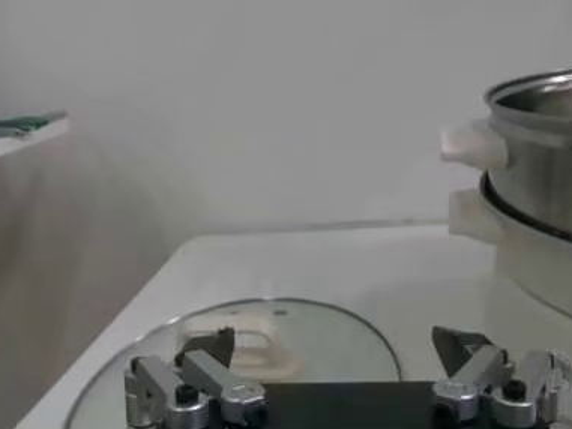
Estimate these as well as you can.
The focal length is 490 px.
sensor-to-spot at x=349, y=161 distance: 69.7 cm
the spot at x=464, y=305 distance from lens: 49.7 cm
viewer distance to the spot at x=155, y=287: 62.7 cm
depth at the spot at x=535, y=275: 32.0 cm
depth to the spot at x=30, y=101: 76.0 cm
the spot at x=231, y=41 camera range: 67.1 cm
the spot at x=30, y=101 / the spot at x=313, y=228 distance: 46.7 cm
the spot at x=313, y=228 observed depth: 74.2 cm
